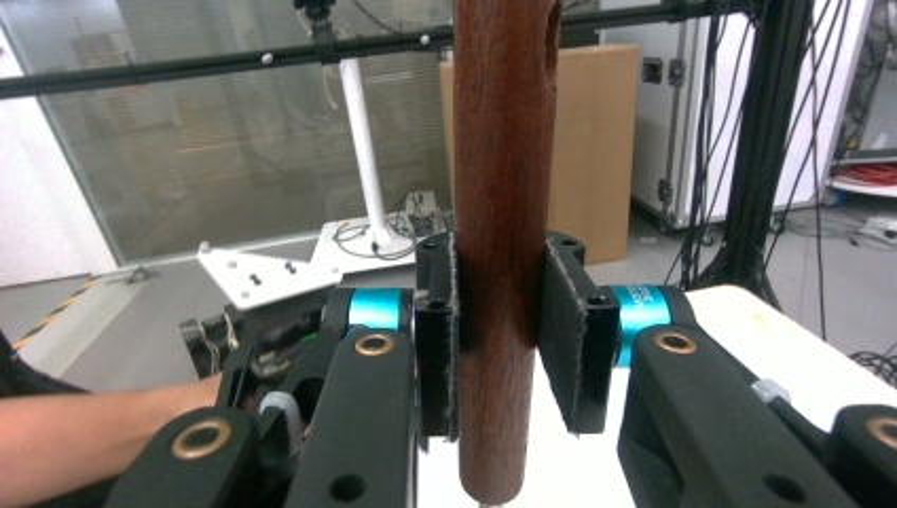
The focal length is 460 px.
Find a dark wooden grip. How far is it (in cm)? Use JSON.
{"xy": [506, 30], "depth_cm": 7.7}
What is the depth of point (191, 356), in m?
1.64
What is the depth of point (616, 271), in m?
2.00
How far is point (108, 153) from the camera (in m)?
2.32
